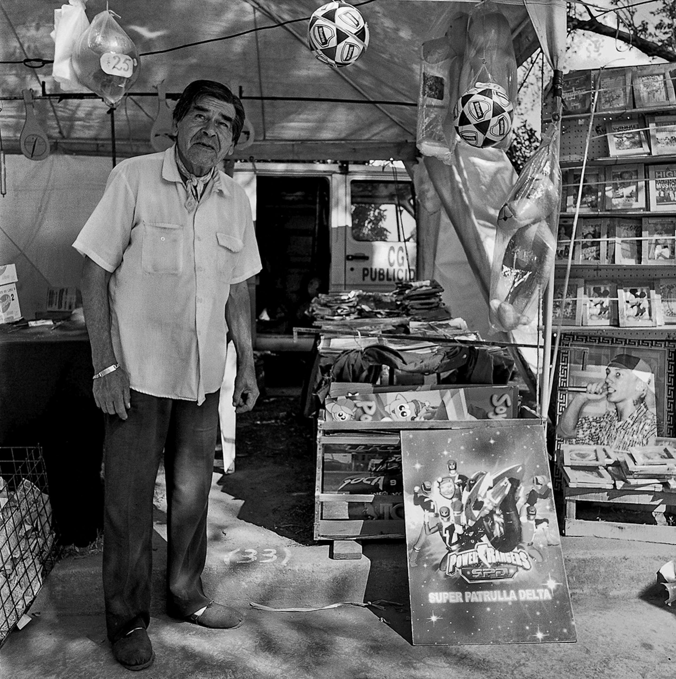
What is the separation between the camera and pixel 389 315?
19.8 ft

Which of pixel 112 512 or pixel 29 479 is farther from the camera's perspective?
pixel 29 479

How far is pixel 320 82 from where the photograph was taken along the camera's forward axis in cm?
606

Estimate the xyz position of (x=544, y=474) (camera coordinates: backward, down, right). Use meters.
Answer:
(-3.44, 0.63, 0.97)

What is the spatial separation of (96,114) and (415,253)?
4.14 metres

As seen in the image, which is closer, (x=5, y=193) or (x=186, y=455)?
(x=186, y=455)

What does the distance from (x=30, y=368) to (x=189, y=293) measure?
4.67ft

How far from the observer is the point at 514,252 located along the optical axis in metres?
3.61

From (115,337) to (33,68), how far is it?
12.0ft

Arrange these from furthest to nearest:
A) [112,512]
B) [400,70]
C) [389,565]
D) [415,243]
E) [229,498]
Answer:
[415,243] → [400,70] → [229,498] → [389,565] → [112,512]

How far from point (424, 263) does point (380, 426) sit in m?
3.75

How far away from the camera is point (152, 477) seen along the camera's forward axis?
3008 millimetres

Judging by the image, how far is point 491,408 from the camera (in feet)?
12.7

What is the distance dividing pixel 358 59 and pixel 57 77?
221 cm

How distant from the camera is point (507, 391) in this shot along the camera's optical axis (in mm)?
3877

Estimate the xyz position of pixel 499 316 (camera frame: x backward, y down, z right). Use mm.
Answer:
(-3678, -117, 809)

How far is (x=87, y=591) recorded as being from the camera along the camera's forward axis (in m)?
3.45

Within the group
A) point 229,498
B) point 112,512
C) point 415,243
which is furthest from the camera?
point 415,243

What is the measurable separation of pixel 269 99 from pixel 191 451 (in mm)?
3669

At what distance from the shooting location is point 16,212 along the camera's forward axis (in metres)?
5.98

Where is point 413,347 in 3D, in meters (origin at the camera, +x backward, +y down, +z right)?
(-4.52, 0.05, 0.46)

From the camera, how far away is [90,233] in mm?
2752
